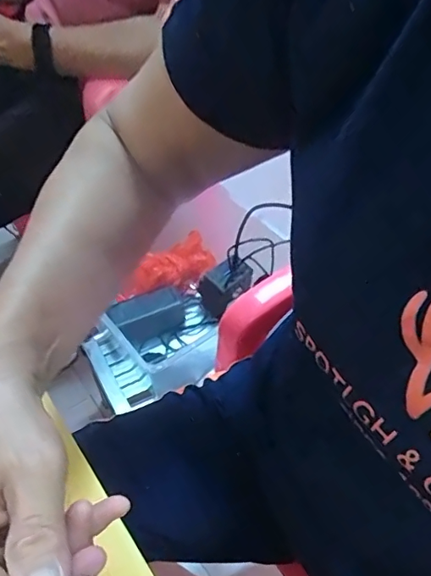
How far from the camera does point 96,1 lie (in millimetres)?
886

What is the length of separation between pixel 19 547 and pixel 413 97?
0.815 feet

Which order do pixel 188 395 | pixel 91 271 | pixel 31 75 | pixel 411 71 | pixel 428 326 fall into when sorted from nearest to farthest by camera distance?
1. pixel 428 326
2. pixel 411 71
3. pixel 91 271
4. pixel 188 395
5. pixel 31 75

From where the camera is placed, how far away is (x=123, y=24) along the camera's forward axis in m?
0.777

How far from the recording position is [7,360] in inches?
9.23

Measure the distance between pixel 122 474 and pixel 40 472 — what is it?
0.814 feet

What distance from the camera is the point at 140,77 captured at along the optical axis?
0.362 metres

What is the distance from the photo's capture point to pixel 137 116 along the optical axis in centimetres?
35.5

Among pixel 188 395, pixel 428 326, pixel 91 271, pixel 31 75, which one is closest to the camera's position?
pixel 428 326

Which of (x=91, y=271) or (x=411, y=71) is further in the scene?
(x=91, y=271)

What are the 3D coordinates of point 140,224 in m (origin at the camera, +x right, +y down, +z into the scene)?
(-0.050, -0.038, 0.344)

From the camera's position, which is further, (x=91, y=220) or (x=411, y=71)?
(x=91, y=220)

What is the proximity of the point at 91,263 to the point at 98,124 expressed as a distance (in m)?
0.100

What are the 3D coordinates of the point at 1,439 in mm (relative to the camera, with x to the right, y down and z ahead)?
(-92, 65, 197)

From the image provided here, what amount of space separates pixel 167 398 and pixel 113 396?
0.938 feet

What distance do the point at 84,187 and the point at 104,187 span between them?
1.3cm

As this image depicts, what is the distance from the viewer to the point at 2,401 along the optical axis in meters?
0.213

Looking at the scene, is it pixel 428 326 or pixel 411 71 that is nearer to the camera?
pixel 428 326

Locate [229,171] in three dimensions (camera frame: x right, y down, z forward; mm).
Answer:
(8, -69, 348)

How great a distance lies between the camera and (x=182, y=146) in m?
0.340

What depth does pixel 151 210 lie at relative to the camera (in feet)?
1.134

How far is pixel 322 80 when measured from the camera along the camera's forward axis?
252 mm

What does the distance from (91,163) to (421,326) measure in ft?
0.746
